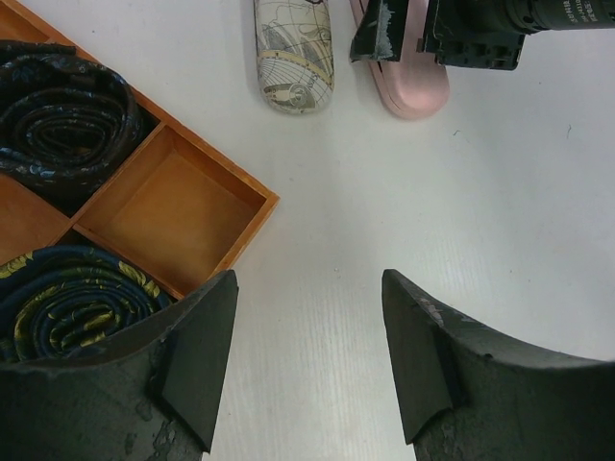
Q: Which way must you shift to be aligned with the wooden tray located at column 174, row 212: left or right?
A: I'd say left.
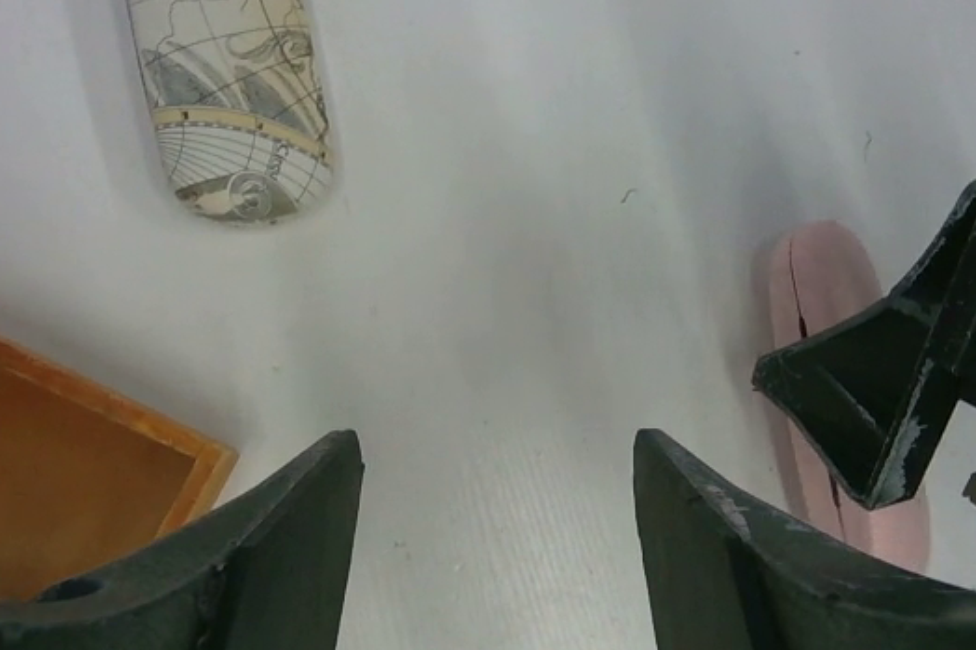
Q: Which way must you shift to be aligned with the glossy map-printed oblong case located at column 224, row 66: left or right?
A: I'd say left.
